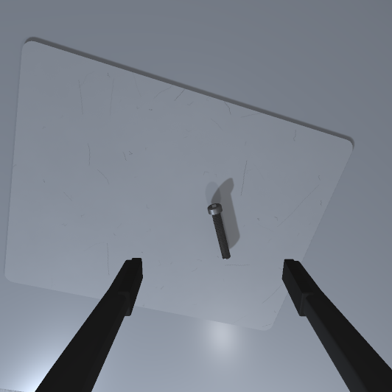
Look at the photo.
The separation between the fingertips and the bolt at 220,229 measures 20.3 cm.
